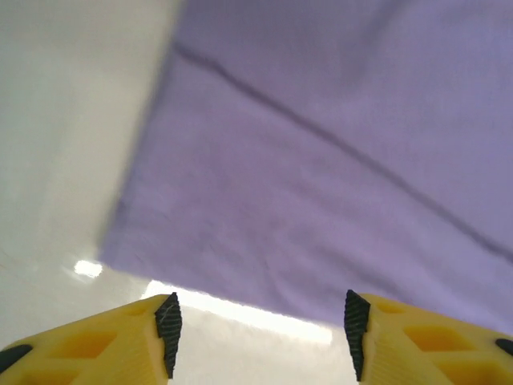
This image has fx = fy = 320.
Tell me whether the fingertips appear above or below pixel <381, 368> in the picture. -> In the picture, the fingertips are above pixel <381, 368>.
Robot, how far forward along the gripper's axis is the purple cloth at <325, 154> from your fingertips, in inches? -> 4.3 inches forward.
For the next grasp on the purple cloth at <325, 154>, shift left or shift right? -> Going by the photo, right.
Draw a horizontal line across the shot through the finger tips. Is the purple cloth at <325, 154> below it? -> No.
